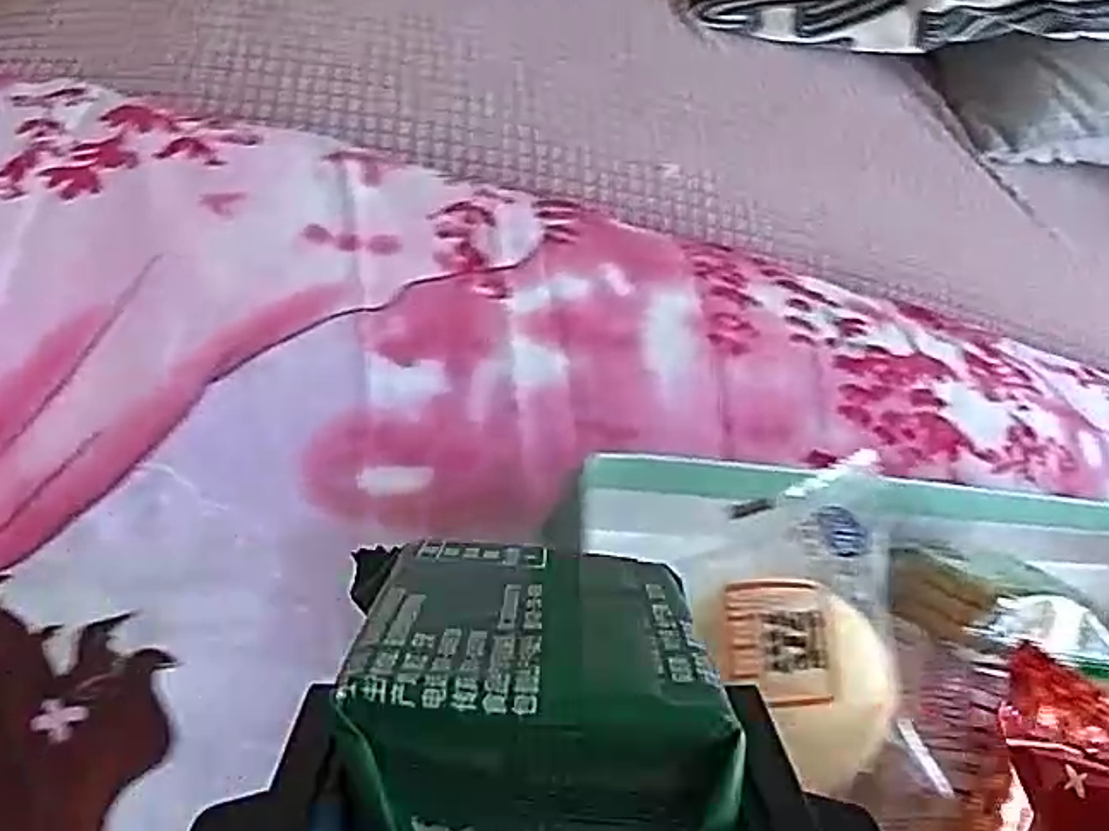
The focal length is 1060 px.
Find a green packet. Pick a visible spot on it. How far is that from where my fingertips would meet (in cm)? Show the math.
Where the fingertips would meet: at (521, 723), depth: about 13.1 cm
Green packet: at (513, 687), depth: about 10.7 cm
Ahead = object depth - fingertip depth = 10.7 - 13.1 = -2.4 cm
Right of the fingertips: about -0.1 cm
Down from the fingertips: about -1.0 cm
Total distance = sqrt(ahead^2 + right^2 + down^2) = sqrt((-2.4)^2 + (-0.1)^2 + (-1.0)^2) = 2.6 cm
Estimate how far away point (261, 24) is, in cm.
40.4
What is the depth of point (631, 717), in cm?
10.1
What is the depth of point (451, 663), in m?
0.11
